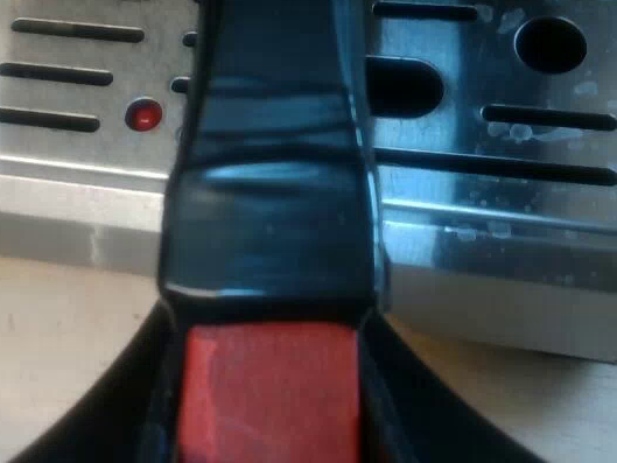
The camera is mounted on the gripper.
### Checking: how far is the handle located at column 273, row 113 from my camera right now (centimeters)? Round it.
11 cm

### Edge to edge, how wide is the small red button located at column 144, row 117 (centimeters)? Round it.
1 cm

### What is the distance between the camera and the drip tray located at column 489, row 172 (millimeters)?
192 mm

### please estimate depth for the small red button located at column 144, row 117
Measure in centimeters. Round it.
21 cm

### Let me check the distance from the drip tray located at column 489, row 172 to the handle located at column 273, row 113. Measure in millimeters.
103 mm

